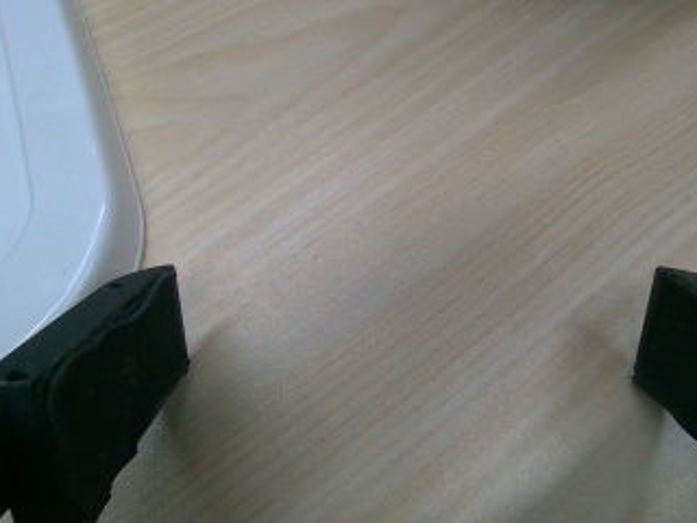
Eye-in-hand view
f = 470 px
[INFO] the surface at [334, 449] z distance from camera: 9.4 cm
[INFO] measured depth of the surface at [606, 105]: 12.8 cm
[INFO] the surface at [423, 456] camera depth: 9.3 cm
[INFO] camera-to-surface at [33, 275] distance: 10.6 cm
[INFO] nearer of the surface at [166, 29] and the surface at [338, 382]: the surface at [338, 382]
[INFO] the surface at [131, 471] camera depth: 9.5 cm
